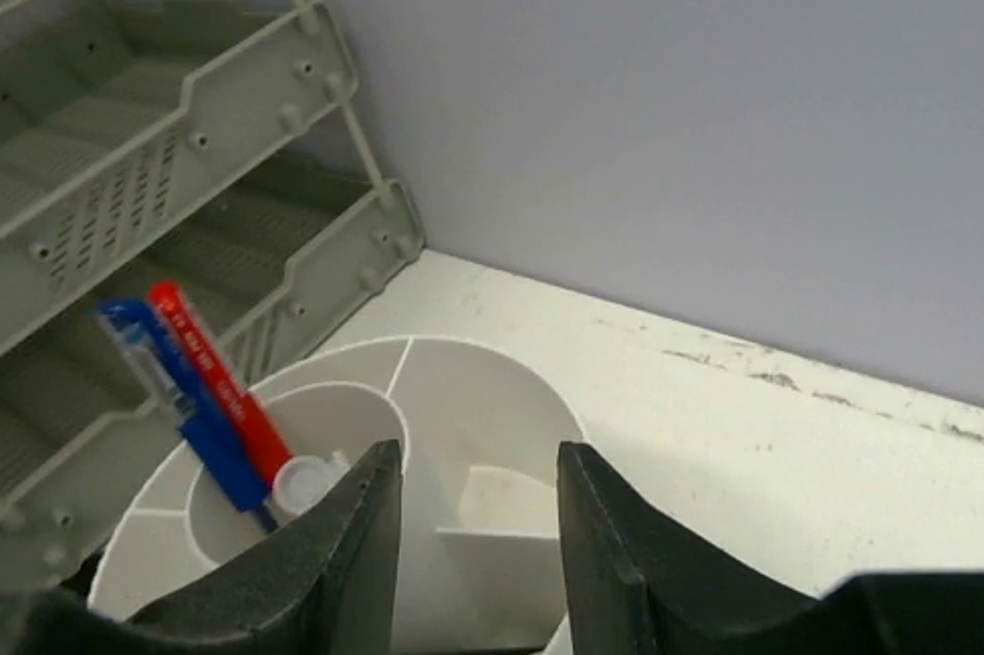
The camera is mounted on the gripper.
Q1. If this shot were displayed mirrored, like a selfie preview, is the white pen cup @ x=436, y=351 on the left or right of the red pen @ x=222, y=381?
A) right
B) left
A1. B

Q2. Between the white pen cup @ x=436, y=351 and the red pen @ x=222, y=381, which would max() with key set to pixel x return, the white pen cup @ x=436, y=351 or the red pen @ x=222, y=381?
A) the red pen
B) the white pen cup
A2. B

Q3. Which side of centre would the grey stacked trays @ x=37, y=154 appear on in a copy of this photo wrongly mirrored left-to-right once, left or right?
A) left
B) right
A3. B

